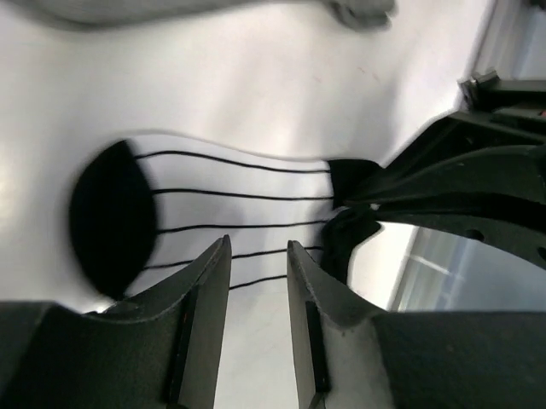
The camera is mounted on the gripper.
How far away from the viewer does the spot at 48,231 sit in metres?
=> Approximately 0.137 m
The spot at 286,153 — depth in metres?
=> Approximately 0.201 m
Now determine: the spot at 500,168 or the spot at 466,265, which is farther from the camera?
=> The spot at 466,265
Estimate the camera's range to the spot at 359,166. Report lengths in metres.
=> Approximately 0.215 m
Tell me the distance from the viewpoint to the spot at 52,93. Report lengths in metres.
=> Approximately 0.131 m
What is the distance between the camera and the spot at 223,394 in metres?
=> Approximately 0.200 m
